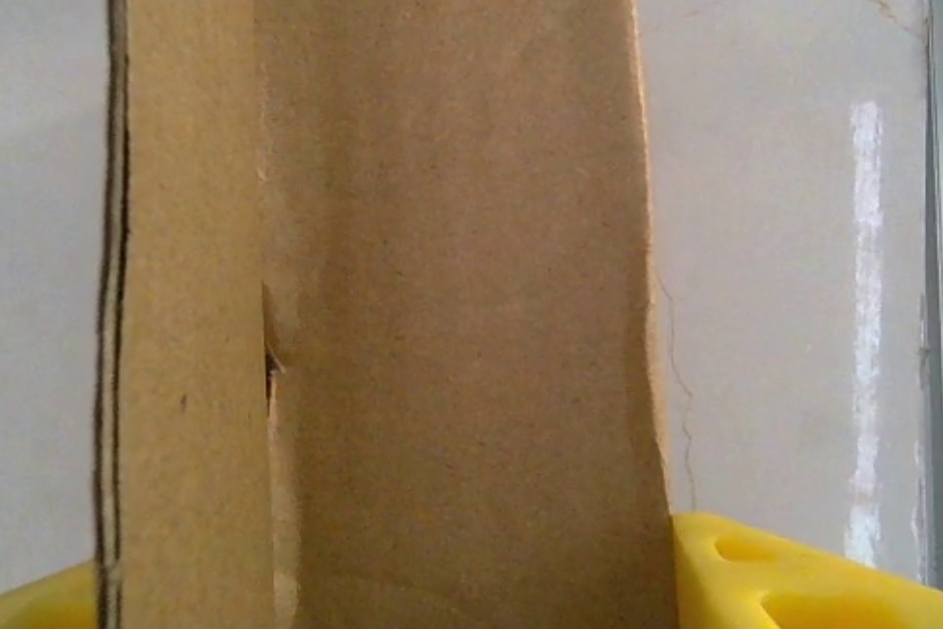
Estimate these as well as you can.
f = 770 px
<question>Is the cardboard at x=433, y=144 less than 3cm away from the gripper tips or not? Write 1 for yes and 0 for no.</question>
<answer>0</answer>
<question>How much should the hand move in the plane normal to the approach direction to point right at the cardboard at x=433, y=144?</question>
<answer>left by 0.4cm and up by 4.5cm</answer>
